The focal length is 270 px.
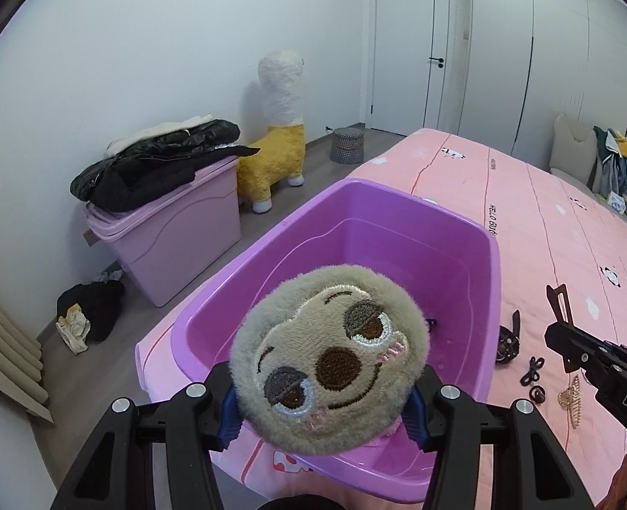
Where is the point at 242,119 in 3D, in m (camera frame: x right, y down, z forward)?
(-0.491, -0.937, 1.636)

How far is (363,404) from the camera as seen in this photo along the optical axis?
0.074m

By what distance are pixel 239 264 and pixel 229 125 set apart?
3.596ft

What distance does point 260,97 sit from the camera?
1654mm

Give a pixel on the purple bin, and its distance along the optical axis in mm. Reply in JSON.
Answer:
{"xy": [493, 259], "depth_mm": 281}

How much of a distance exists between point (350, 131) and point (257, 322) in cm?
220.0

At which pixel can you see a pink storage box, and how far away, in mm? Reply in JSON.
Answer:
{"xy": [170, 223], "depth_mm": 931}

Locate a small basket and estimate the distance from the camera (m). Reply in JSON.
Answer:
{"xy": [347, 144], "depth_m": 1.986}

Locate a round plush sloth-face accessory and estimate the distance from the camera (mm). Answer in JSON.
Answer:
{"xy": [330, 357], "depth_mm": 78}

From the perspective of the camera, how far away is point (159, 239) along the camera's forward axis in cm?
90.9

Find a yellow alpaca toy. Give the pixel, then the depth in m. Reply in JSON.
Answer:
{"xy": [279, 140], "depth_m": 1.556}

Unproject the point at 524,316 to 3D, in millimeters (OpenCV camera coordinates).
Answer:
(441, 122, 420)

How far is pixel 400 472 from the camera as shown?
16.6 cm

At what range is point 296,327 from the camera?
0.084 metres

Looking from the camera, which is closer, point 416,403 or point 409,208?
point 416,403

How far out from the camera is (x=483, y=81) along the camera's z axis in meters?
1.509

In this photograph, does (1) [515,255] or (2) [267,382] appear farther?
(1) [515,255]

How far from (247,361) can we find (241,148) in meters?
1.197

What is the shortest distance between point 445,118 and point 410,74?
61.6cm

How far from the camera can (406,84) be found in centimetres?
240.5

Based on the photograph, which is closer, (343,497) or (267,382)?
(267,382)

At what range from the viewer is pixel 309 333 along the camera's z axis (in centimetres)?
8.2
